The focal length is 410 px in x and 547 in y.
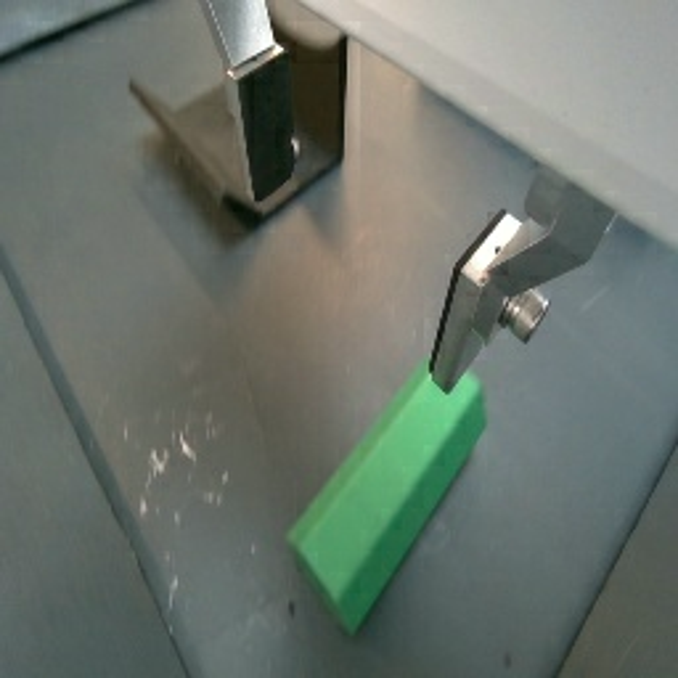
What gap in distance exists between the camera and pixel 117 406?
0.747ft

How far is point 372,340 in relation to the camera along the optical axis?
0.250 metres

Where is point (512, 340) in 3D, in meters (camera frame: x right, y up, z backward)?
(0.111, -0.001, -0.252)

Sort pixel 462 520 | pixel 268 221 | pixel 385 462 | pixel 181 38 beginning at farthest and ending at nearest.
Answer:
pixel 181 38, pixel 268 221, pixel 462 520, pixel 385 462

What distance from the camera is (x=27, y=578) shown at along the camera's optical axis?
0.155m

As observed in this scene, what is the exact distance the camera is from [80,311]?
10.02 inches

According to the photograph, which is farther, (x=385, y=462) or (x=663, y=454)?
(x=663, y=454)

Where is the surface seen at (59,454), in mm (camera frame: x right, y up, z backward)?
(-130, -41, -196)

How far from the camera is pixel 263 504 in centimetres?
20.7

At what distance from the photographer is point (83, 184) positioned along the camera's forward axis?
0.304 m

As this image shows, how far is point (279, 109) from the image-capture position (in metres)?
0.143

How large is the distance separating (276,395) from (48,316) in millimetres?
149

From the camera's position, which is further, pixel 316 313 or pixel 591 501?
pixel 316 313

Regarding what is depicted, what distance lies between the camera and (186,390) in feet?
0.764

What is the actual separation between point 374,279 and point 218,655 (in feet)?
0.586

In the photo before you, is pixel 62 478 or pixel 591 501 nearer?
pixel 62 478

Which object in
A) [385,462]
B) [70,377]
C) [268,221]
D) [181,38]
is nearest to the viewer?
[385,462]

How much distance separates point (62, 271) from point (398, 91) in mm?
284

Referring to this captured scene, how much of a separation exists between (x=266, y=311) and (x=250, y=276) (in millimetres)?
24

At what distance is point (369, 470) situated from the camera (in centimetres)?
17.8

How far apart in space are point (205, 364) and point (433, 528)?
14.2 cm

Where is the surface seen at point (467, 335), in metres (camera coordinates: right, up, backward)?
(0.038, 0.001, -0.115)

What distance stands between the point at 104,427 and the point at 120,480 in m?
0.026
